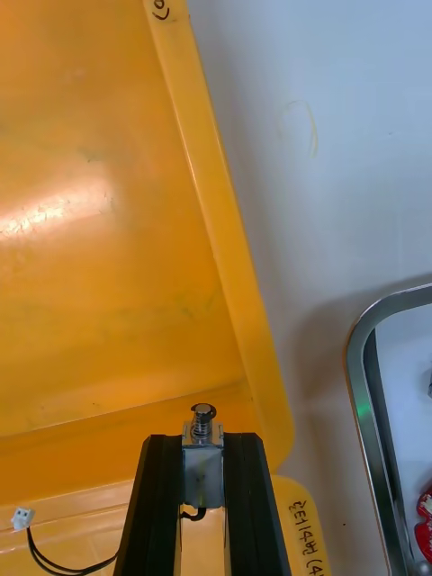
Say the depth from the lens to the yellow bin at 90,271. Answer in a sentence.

That's 23 centimetres.

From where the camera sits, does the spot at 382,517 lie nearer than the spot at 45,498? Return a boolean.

false

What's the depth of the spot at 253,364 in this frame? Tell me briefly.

Roughly 17 centimetres from the viewpoint.

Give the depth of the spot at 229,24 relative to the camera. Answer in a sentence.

The camera is 20 centimetres from the spot at 229,24.

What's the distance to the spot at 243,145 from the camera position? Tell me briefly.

21 centimetres from the camera.

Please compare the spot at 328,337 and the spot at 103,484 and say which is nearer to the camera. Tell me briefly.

Going with the spot at 103,484.

